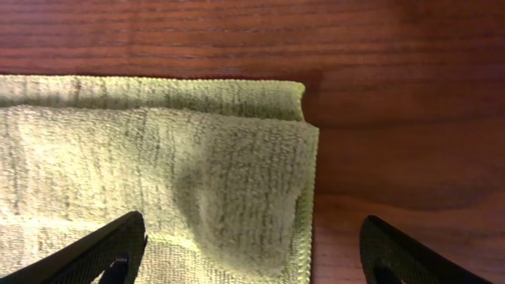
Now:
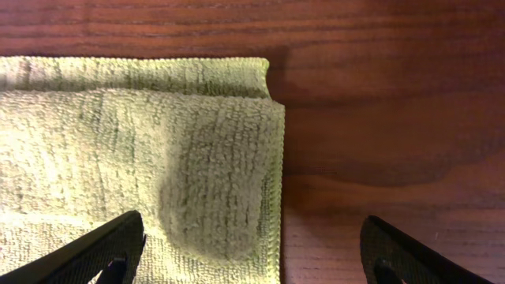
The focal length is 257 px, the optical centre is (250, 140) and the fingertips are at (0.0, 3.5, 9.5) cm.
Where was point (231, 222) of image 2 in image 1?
[266, 241]
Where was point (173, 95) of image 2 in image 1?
[213, 116]
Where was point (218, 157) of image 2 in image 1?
[256, 177]
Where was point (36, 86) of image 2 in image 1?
[85, 103]
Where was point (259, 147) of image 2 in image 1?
[295, 169]
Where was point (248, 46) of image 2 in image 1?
[282, 68]
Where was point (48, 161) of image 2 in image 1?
[94, 173]
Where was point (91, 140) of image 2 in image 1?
[135, 155]
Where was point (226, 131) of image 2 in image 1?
[263, 153]
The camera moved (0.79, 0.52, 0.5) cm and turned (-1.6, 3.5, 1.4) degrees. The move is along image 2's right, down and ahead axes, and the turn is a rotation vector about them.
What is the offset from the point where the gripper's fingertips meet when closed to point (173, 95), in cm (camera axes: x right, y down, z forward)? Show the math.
Match in image 1: (213, 116)
Lens distortion: small
Corrected for the turn = (213, 116) rotated by (1.6, -3.5, -1.4) degrees = (196, 110)
Disparity in x = 196 - 173 = 23 px
Pixels from centre = 196 - 250 = -54 px
Depth = (focal length * move right - pixels from centre * move ahead) / disparity = (257 * 0.79 - (-54) * 0.5) / 23 = (203.03 - (-27)) / 23 = 230.03 / 23 = 10.0 cm
Right of the camera = (x - centre x) * depth / focal length = (173 - 250) * 10.0 / 257 = -3.0 cm
Down from the camera = (y - centre y) * depth / focal length = (95 - 140) * 10.0 / 257 = -1.8 cm
Offset = (right, down, depth) - fingertips = (-3.0, -1.8, 10.0) - (0.0, 3.5, 9.5) = (-3.0, -5.3, 0.5) cm
Between the fingers? no
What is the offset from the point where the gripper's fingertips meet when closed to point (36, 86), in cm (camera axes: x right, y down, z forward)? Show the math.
Match in image 1: (85, 103)
Lens distortion: small
Corrected for the turn = (85, 103) rotated by (1.6, -3.5, -1.4) degrees = (60, 98)
Disparity in x = 60 - 36 = 24 px
Pixels from centre = 60 - 250 = -190 px
Depth = (focal length * move right - pixels from centre * move ahead) / disparity = (257 * 0.79 - (-190) * 0.5) / 24 = (203.03 - (-95)) / 24 = 298.03 / 24 = 12.4 cm
Right of the camera ~ -10.5 cm
Down from the camera ~ -2.7 cm
Offset = (right, down, depth) - fingertips = (-10.5, -2.7, 12.4) - (0.0, 3.5, 9.5) = (-10.5, -6.2, 2.9) cm
Between the fingers? no
